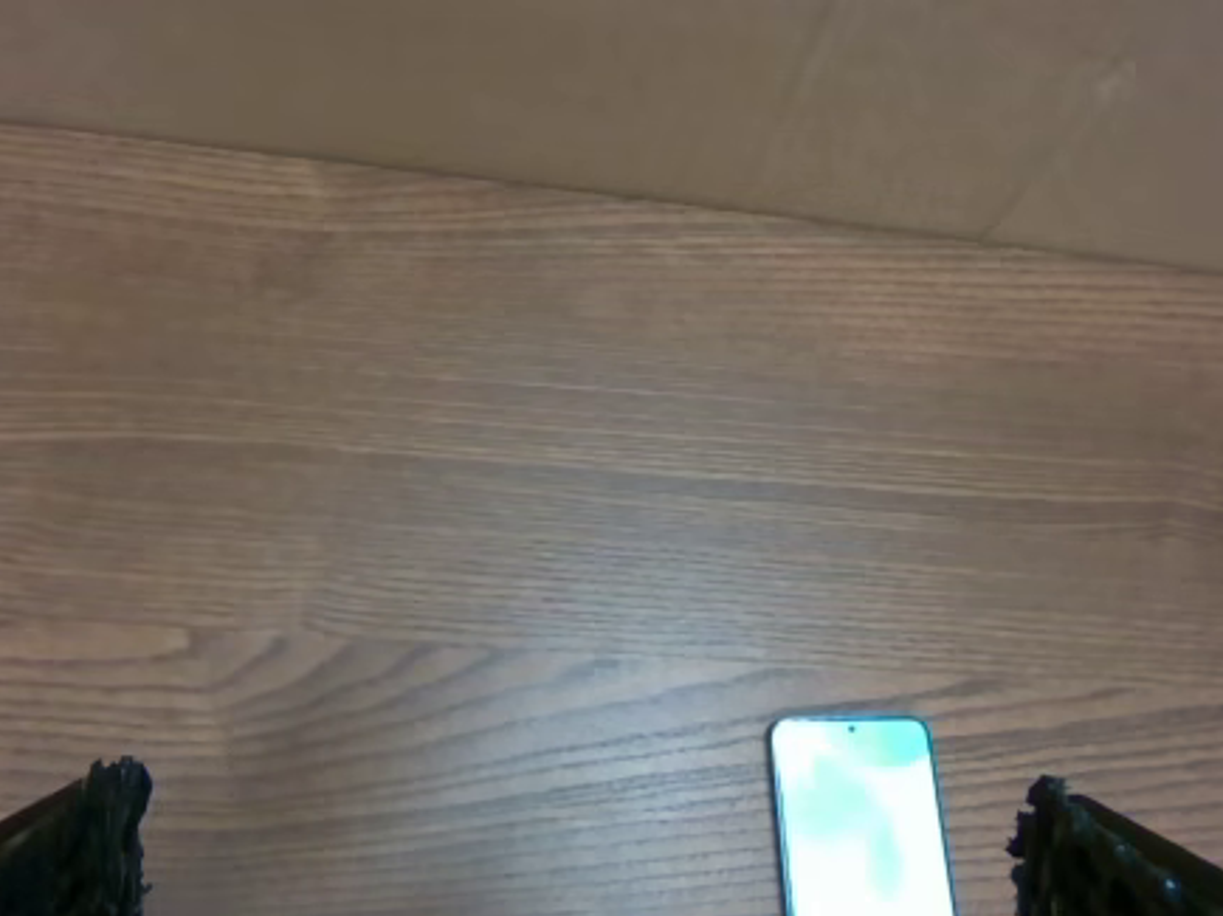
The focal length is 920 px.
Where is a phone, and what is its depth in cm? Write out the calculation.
Location: (860, 818)
Edge pixels: (784, 874), (947, 859)
Apparent size = sqrt((947 - 784)^2 + (874 - 859)^2) = 164 px
Physical size ≈ 7.5 cm
Distance from the camera = focal length * physical size / apparent size = 920 * 7.5 / 164 = 42.1 cm
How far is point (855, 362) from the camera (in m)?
0.491
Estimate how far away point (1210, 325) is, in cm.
53.4
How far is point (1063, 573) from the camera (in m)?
0.466
